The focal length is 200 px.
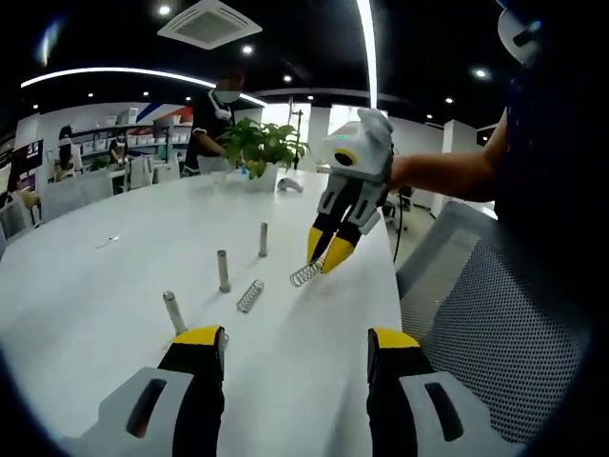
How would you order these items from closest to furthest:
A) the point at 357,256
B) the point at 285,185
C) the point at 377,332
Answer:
the point at 377,332, the point at 357,256, the point at 285,185

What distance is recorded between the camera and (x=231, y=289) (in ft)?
0.83

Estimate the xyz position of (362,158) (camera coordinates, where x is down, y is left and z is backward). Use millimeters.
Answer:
(-84, -67, -200)

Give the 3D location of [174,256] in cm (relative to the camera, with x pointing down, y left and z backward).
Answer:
(3.6, 22.1, -30.4)

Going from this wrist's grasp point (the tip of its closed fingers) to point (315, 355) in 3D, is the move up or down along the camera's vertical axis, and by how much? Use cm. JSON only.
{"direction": "down", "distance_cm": 5.9}

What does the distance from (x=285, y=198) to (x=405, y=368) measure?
746 millimetres

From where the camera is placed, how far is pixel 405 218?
3750 millimetres

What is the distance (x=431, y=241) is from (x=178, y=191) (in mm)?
927

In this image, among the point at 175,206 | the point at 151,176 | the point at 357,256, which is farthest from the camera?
the point at 151,176

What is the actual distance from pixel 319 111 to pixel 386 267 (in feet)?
17.80

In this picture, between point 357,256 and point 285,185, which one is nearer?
point 357,256

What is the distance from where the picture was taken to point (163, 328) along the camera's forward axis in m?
0.17

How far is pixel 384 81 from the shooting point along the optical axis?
9.630ft

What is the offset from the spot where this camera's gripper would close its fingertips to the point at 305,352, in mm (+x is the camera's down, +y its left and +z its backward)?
(57, -2, -60)

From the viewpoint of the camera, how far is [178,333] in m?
0.16

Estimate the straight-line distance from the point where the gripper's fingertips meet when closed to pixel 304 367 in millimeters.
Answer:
77

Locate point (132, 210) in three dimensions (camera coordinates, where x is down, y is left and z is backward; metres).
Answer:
(-0.084, 0.559, -0.498)

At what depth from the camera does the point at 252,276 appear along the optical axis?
287mm

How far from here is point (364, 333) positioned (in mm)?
203

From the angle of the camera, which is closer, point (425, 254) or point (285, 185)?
point (425, 254)

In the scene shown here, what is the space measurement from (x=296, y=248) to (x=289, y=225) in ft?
0.42

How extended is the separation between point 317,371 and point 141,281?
26.8 centimetres

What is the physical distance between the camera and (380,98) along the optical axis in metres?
3.55

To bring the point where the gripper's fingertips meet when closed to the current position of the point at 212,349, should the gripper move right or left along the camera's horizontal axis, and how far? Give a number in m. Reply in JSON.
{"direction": "left", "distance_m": 0.046}

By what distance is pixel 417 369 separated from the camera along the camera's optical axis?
59mm

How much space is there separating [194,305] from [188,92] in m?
5.52

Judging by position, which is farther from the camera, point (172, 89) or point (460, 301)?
point (172, 89)
